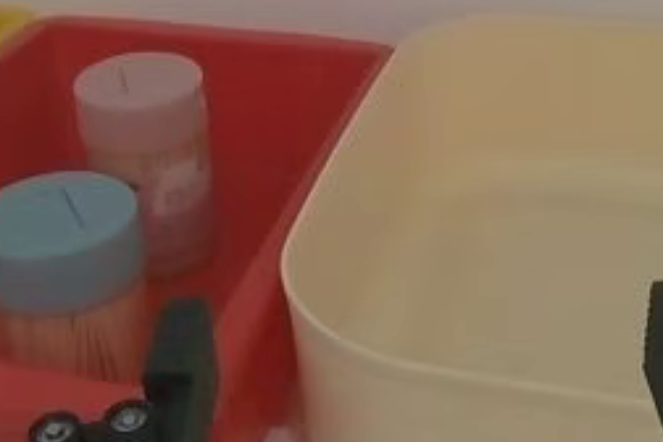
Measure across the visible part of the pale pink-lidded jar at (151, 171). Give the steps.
Physical span: about 8.8 cm
Edges: (133, 53), (167, 274)
Apparent span = sqrt((167 - 133)^2 + (274 - 53)^2) = 224 px
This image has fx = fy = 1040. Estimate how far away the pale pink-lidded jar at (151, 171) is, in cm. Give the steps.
Depth = focal length * physical span / apparent span = 1040 * 8.8 / 224 = 40.9 cm
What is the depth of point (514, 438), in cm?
26.3
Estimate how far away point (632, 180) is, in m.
0.472
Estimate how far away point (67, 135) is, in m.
0.500
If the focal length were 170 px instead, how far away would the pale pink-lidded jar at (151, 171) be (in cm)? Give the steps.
Depth = focal length * physical span / apparent span = 170 * 8.8 / 224 = 6.7 cm
